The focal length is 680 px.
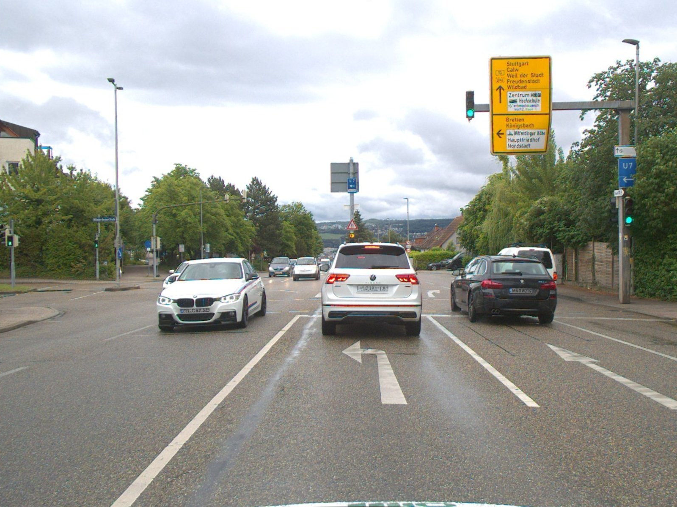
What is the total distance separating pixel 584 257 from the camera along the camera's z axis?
3010cm

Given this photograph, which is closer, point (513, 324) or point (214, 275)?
point (513, 324)

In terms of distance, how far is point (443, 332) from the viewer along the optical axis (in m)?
12.8

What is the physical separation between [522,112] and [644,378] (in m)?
14.8

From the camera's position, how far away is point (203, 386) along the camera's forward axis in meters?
7.82

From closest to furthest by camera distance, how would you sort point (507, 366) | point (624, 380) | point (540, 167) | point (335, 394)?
1. point (335, 394)
2. point (624, 380)
3. point (507, 366)
4. point (540, 167)

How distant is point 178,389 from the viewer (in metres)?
7.62

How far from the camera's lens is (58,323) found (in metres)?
17.9

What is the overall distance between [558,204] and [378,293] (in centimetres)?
2329

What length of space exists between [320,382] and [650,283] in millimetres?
18254

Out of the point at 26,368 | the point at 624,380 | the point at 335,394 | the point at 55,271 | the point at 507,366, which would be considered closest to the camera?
the point at 335,394

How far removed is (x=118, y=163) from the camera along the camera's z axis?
120 ft

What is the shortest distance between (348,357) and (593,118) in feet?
51.7

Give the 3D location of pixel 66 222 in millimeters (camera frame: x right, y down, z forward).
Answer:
(-18603, -2009, 47598)

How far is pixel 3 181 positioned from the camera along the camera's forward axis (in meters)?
48.1

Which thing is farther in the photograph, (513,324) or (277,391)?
(513,324)

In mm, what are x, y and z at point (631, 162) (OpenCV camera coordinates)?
(9346, -2792, 21440)

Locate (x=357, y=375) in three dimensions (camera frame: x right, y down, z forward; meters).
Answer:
(0.24, 1.41, 8.25)

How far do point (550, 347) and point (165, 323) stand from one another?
910cm

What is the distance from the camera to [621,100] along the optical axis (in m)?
26.5

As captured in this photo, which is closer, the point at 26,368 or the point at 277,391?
the point at 277,391

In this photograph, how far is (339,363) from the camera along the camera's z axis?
30.2 ft

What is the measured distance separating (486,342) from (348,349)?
2442 millimetres
